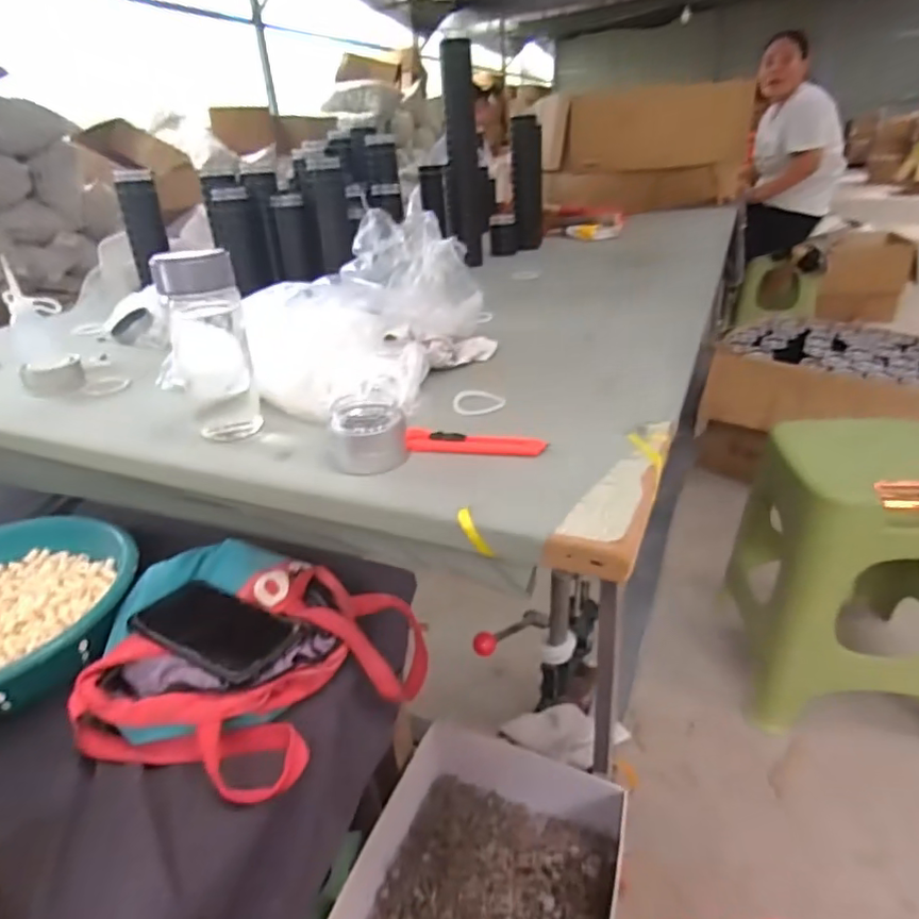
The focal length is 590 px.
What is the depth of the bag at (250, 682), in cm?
54.7
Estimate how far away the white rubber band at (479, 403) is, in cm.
64.8
